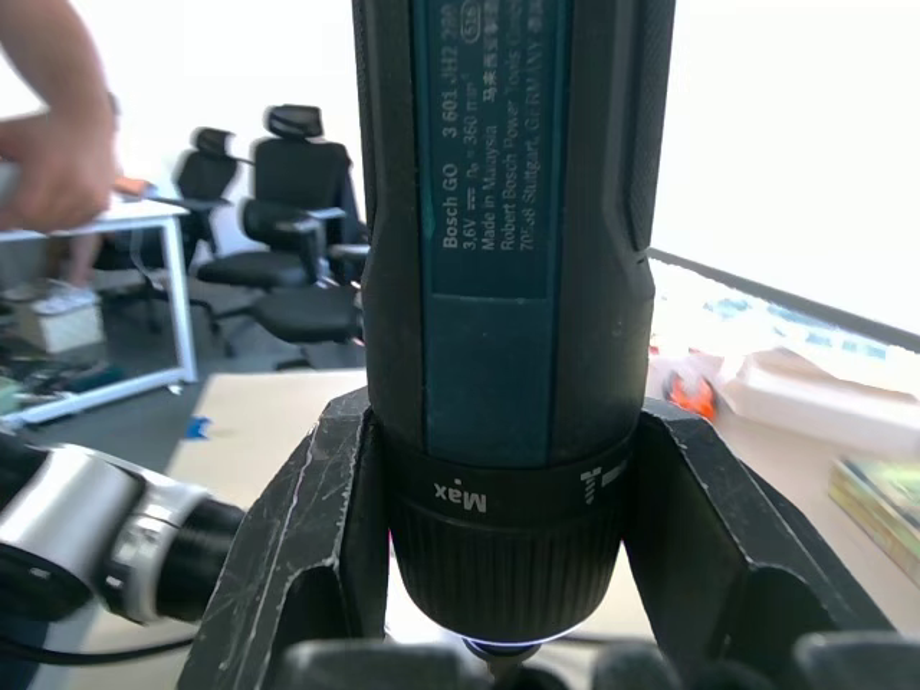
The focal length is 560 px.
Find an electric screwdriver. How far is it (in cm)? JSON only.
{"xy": [512, 114], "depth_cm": 5.7}
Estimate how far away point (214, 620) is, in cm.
5.4
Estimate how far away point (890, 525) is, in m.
0.404
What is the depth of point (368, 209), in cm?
6.8
